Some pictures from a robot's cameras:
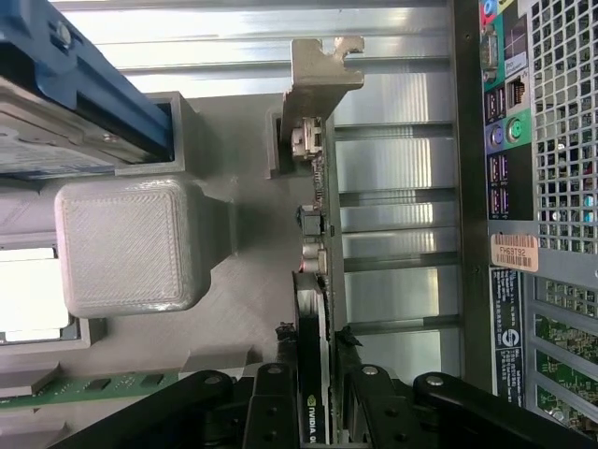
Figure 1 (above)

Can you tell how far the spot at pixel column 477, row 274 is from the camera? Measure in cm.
21.1
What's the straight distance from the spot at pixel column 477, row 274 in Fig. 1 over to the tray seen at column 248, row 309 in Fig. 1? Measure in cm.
13.5
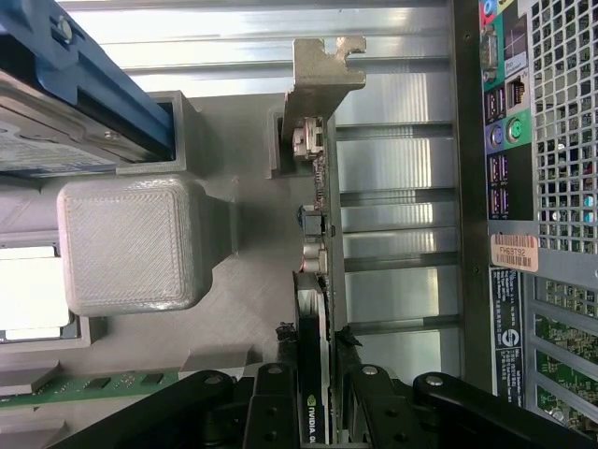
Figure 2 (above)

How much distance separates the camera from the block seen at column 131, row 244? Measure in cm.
7.3
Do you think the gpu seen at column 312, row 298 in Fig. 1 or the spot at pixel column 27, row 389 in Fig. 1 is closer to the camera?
gpu seen at column 312, row 298 in Fig. 1
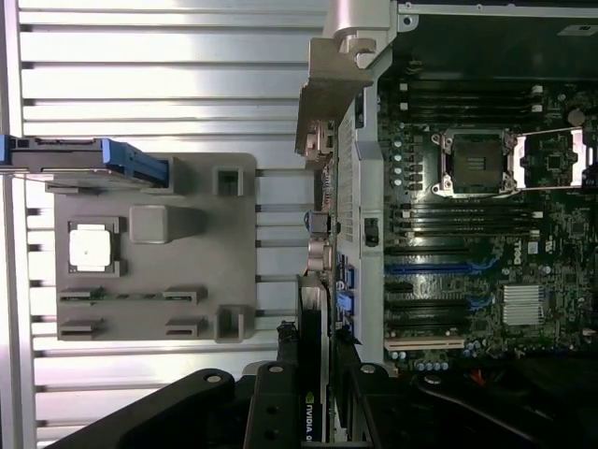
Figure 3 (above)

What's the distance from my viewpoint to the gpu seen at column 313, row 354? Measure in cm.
13.8
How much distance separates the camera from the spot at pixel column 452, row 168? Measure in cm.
40.2
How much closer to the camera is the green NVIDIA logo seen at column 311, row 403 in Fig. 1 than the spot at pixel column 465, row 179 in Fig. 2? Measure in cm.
6.8
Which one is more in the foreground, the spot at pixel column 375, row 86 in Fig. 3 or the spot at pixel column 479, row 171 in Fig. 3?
spot at pixel column 375, row 86 in Fig. 3
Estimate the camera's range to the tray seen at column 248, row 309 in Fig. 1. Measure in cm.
21.7
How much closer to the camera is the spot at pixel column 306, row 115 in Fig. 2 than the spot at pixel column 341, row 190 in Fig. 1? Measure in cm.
9.7
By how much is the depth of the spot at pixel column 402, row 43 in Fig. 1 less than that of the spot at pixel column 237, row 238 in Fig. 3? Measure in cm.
19.0
